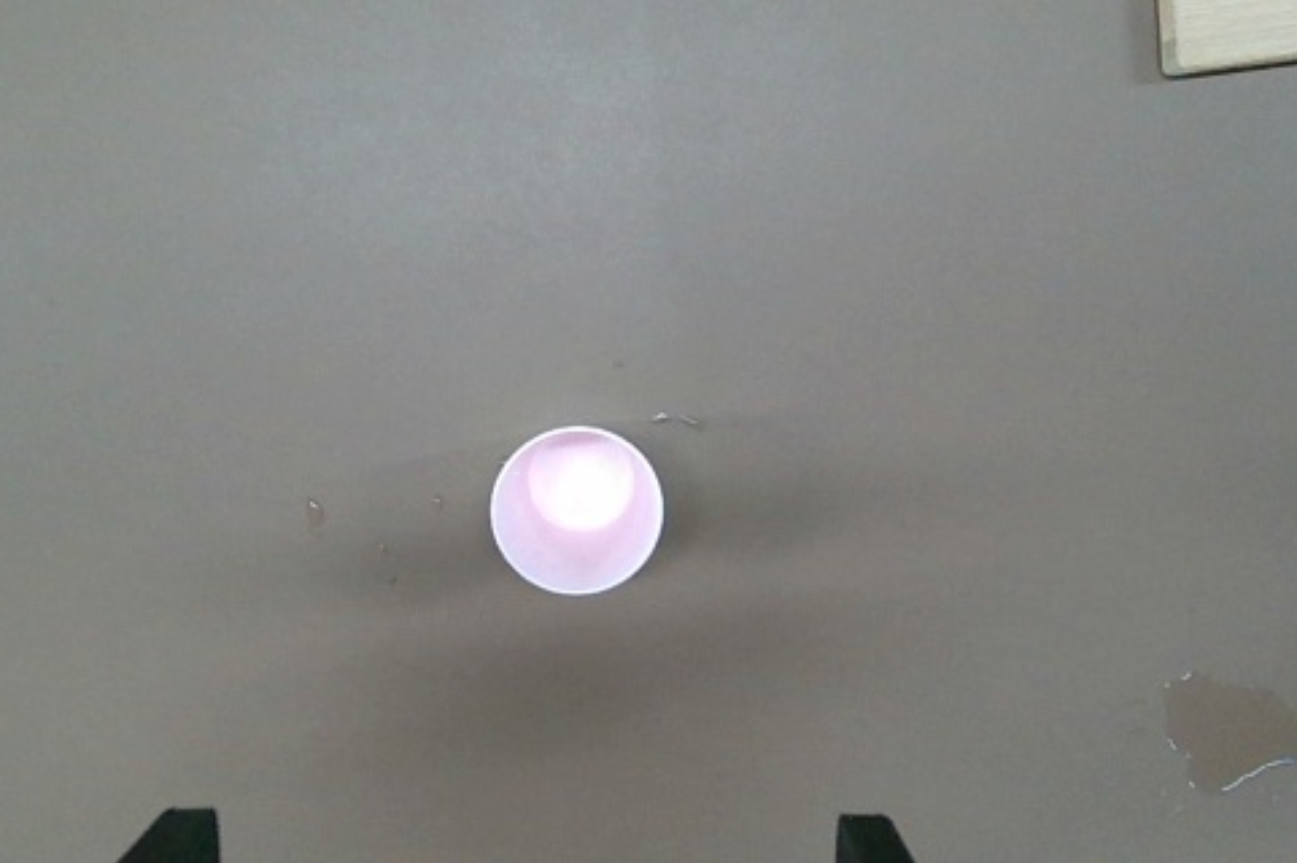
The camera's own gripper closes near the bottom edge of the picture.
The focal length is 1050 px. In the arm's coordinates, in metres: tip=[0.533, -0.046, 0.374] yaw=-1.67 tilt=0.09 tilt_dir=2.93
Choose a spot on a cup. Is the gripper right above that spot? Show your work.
Cup: pixel (578, 508)
Spot straight below the gripper: (586, 436)
Error right in the picture ≈ -0.005 m
Error up in the picture ≈ -0.038 m
Picture right, in the arm's axes = (cos(yaw), sin(yaw)) = (cos(-1.67), sin(-1.67)) = (-0.099, -0.995)
Picture up, in the arm's axes = (-sin(yaw), cos(yaw)) = (0.995, -0.099)
Move = error right · picture right + error up · picture up = -0.005 · (-0.099, -0.995) + (-0.038) · (0.995, -0.099) = (-0.037, 0.009) m
New position = tip + move = (0.533, -0.046) + (-0.037, 0.009) = (0.496, -0.037) m
Length of the move = √((-0.037)² + 0.009²) = 0.038 m
Lined up (within 0.02 m)? 0.038 ≥ 0.02, so no
